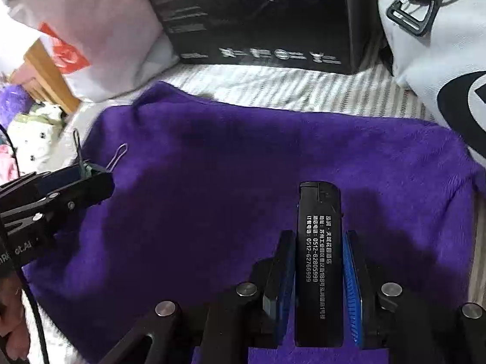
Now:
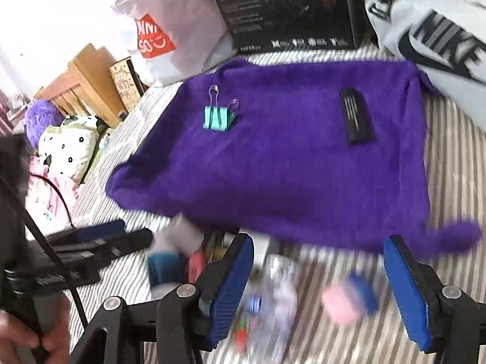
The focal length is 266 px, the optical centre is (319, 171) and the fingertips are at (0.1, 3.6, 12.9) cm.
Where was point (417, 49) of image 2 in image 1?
[483, 125]
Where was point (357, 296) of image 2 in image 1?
out of view
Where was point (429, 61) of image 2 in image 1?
out of view
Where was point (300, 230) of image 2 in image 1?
out of view
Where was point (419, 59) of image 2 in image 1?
[478, 140]
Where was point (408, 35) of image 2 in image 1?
[468, 88]
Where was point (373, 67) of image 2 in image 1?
[384, 137]
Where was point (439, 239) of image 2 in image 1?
out of view
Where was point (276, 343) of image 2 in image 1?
out of view
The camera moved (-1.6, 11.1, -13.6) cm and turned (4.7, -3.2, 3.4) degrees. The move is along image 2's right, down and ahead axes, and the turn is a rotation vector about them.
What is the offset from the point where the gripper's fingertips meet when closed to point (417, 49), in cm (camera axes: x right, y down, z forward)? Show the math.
Same point in image 1: (483, 125)
Lens distortion: too large to triangulate
Depth by eye ≈ 25.2 cm
Right of the camera ≈ 10.6 cm
Down from the camera ≈ -13.2 cm
From the fingertips = (right, down, depth) - fingertips = (10.6, -13.2, 25.2) - (0.1, 3.6, 12.9) = (10.5, -16.8, 12.3) cm
Between the fingers? no
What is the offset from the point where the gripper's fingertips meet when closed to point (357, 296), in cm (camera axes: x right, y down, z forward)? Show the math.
Same point in image 1: out of view, so can't triangulate
Depth by eye ≈ 16.9 cm
Right of the camera ≈ 2.7 cm
Down from the camera ≈ 8.7 cm
From the fingertips = (right, down, depth) - fingertips = (2.7, 8.7, 16.9) - (0.1, 3.6, 12.9) = (2.6, 5.1, 4.0) cm
Between the fingers? no
